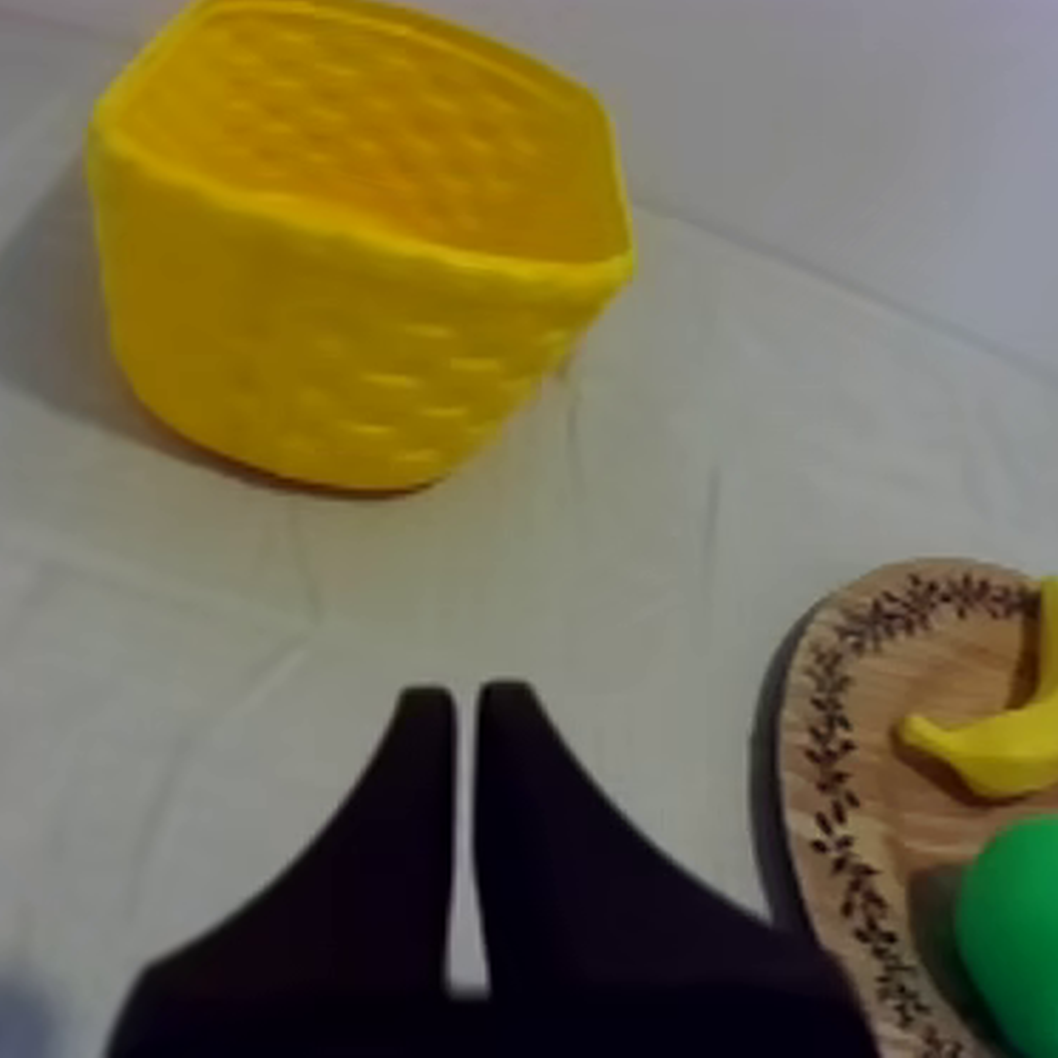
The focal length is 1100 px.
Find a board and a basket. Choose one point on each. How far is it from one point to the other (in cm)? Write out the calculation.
Board: at (835, 815), depth ≈ 35.6 cm
Basket: at (350, 375), depth ≈ 35.6 cm
Difference in the image plane ≈ 22.4 cm
Depth difference = 35.6 - 35.6 = 0.0 cm
Total distance = √(difference in the image plane² + depth difference²) = √(22.4² + 0.0²) = 22.4 cm
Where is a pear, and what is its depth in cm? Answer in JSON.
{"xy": [1048, 917], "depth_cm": 29.7}
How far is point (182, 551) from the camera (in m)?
0.372
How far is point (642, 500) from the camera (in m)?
0.467
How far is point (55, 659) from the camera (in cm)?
32.4
